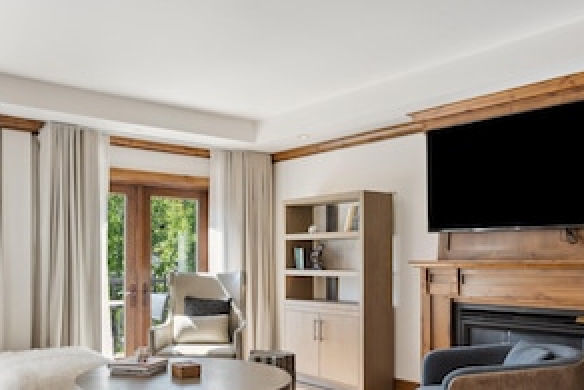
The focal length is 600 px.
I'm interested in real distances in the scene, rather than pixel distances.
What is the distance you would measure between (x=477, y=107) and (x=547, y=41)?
0.75m

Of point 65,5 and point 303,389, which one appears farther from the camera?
point 303,389

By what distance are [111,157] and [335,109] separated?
2.13m

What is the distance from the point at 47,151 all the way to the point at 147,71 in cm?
126

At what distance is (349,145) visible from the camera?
19.6 feet

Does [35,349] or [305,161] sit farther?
[305,161]

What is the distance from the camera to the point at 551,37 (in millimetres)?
4022

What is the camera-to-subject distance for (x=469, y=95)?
15.1ft

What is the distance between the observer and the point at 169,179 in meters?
6.07

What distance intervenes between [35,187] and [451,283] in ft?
11.5

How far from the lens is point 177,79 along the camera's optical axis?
184 inches

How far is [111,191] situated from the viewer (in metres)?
5.74

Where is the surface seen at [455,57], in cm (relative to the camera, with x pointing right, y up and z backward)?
(110, 94, -448)

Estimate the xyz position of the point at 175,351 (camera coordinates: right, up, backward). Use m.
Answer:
(-0.95, -1.26, -4.63)

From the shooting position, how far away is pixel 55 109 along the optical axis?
4.69 metres

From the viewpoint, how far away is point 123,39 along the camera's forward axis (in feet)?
12.5

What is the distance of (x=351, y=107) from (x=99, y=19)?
7.95ft

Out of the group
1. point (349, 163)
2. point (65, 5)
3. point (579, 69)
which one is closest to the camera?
point (65, 5)

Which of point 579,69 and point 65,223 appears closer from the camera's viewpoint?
point 579,69

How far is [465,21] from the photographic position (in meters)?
3.81

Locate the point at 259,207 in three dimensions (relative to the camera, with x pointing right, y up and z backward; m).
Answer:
(-0.39, -0.15, -6.56)

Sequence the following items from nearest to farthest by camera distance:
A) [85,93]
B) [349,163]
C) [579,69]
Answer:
1. [579,69]
2. [85,93]
3. [349,163]

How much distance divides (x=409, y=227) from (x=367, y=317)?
89cm
